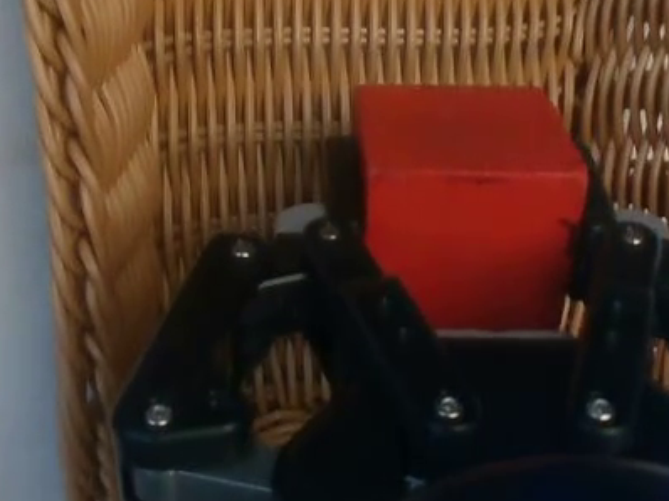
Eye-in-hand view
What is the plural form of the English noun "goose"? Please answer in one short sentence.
The plural form of "goose" is "geese".

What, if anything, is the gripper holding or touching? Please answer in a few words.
A red cube

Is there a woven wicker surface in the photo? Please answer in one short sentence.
Yes, there is a woven wicker surface in the photo.

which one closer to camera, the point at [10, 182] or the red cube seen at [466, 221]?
The red cube seen at [466, 221]

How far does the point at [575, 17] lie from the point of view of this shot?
31.6cm

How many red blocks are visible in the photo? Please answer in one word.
One

